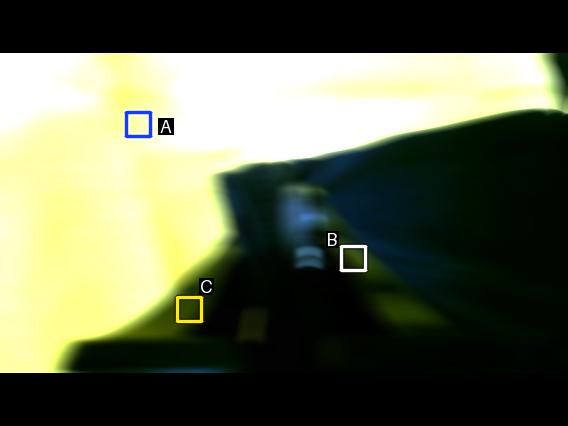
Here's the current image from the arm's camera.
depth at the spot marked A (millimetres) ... 114
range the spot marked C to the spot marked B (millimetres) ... 52
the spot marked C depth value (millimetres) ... 61
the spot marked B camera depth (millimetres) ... 80
